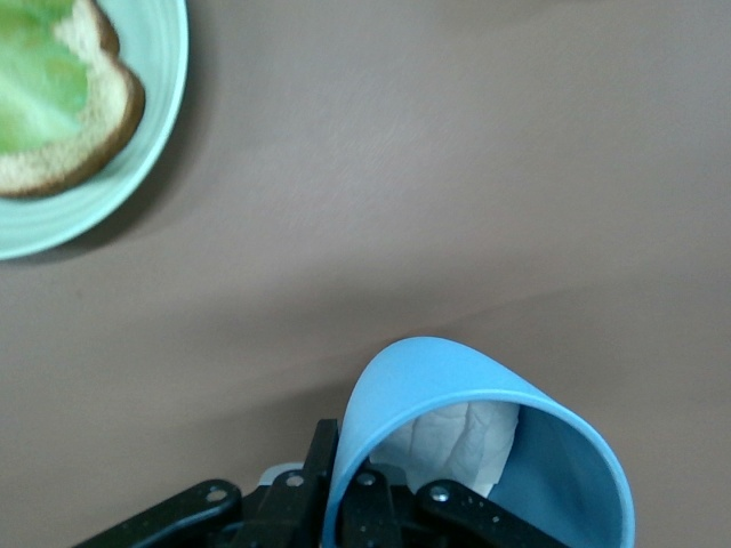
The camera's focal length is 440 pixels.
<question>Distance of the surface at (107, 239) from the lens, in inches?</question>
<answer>8.8 inches.</answer>
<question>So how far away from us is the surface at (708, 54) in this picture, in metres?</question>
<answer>0.225 metres.</answer>
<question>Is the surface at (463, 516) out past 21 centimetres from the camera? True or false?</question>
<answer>False.</answer>
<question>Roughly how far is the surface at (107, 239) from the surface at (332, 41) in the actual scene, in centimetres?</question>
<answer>15.1 centimetres.</answer>
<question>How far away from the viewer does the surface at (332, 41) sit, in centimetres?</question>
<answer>21.8 centimetres.</answer>
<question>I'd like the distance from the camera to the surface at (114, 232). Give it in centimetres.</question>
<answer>22.4 centimetres.</answer>
